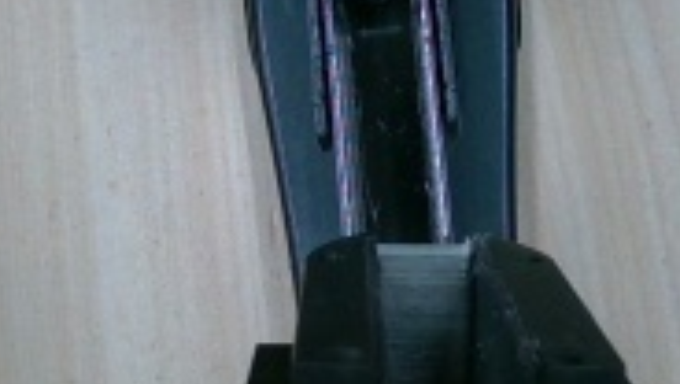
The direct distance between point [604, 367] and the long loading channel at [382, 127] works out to 6.8 cm.
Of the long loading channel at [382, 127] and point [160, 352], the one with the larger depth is point [160, 352].
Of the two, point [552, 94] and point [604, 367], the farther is point [552, 94].
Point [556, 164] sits 16.2 cm from the camera.
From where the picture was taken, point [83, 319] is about 16.8 cm away.
